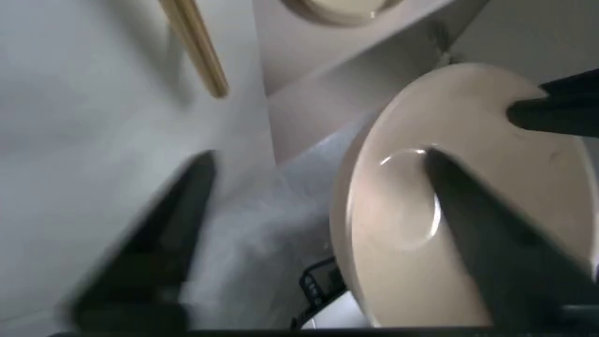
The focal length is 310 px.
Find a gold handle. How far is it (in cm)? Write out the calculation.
Location: (209, 68)
Edge pixels: (187, 50), (210, 39)
Span in the image = sqrt((210 - 187)^2 + (50 - 39)^2) = 25 px
True span: about 1.1 cm
Depth = focal length * true span / span in the image = 310 * 1.1 / 25 = 13.6 cm
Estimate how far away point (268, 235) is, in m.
0.700
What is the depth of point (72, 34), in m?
0.121
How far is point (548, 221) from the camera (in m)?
0.161
